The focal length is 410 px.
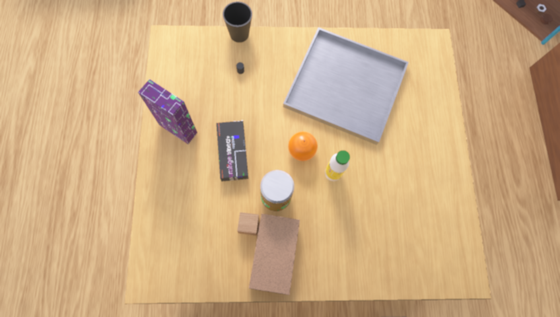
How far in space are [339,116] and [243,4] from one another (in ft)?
1.246

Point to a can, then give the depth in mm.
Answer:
[277,190], 890 mm

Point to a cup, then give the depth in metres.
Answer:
(238,18), 1.104 metres

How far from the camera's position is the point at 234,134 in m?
1.008

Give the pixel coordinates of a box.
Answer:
[275, 254]

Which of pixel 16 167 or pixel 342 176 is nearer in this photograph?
pixel 342 176

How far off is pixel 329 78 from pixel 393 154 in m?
0.262

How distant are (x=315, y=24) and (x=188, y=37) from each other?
953 millimetres

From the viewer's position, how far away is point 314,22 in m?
1.925

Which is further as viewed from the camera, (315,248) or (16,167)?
(16,167)

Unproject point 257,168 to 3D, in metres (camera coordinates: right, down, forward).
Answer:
(-0.055, 0.025, 1.017)

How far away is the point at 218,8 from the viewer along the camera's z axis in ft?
6.325

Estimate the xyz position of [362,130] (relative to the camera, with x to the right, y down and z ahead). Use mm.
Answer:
(211, -72, 1054)

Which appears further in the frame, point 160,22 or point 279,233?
point 160,22

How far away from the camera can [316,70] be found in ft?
3.610

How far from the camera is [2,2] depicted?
6.212ft

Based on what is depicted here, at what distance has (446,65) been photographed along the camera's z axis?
3.688 ft

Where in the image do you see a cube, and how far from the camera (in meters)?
[247,224], 0.933 meters

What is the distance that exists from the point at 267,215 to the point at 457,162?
19.86 inches

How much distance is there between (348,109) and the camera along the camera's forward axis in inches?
42.13

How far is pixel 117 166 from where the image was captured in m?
1.684
